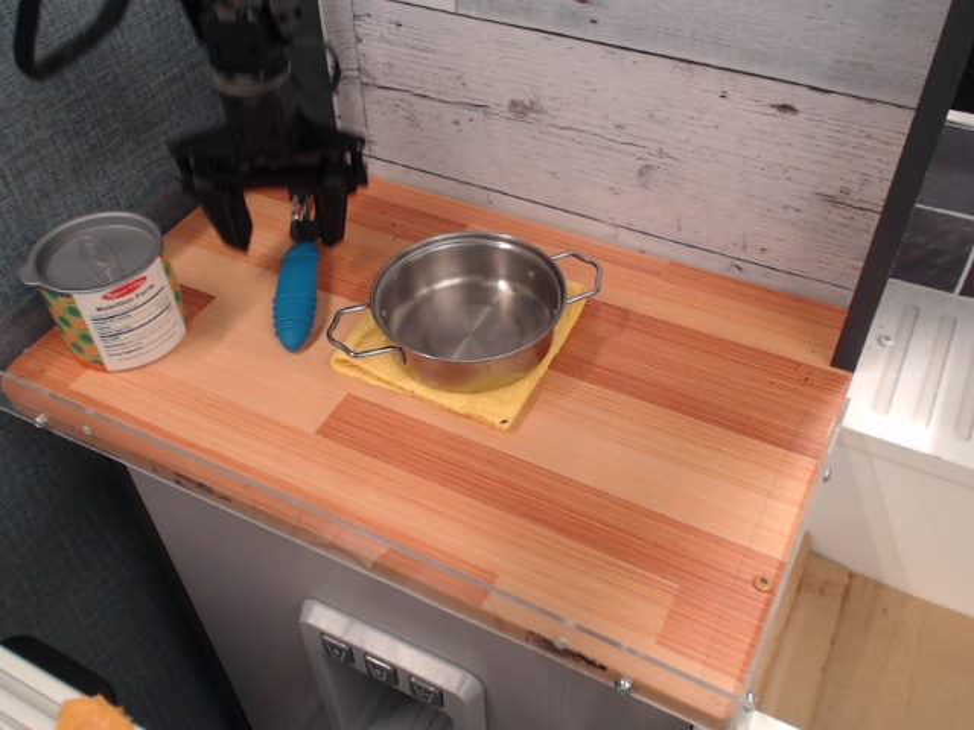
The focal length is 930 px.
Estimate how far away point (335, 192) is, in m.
0.491
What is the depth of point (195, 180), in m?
0.485
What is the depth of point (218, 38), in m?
0.423
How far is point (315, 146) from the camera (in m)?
0.479
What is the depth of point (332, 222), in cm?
50.8
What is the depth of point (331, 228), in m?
0.512
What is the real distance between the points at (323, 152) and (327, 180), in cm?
1.5
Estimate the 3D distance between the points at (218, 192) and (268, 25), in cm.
9.8
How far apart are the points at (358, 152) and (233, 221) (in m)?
0.082
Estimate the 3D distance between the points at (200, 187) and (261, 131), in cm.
5.0
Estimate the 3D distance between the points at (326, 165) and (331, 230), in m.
0.040
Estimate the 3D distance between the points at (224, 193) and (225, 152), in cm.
2.4
